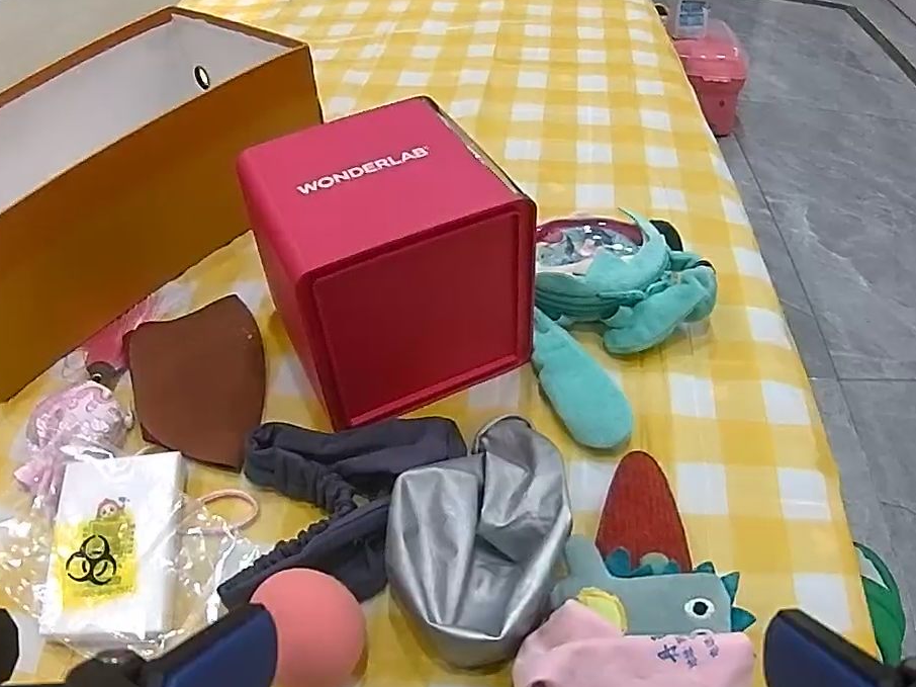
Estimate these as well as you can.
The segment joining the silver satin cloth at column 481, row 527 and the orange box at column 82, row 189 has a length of 0.30 m.
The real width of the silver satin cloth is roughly 0.08 m.
